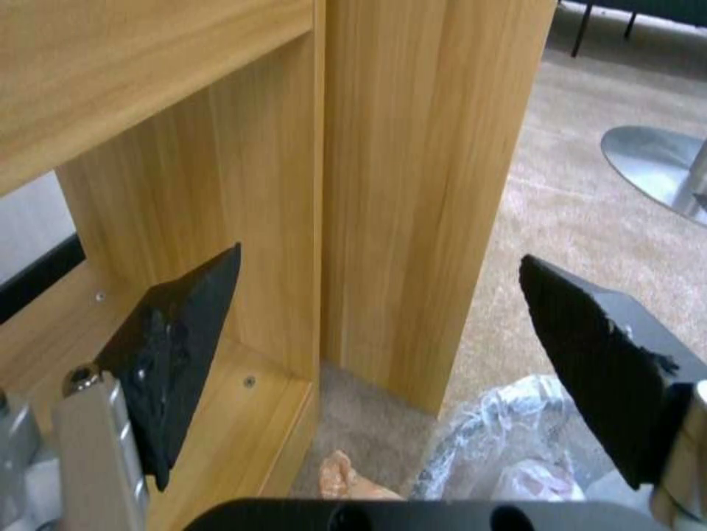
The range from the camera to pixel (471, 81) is 33.7cm.
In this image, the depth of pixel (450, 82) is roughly 34.5cm.
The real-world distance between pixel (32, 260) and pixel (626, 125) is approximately 153.0cm.
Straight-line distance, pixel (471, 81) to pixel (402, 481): 36.5cm.
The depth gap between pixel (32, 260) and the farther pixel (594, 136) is 50.1cm.
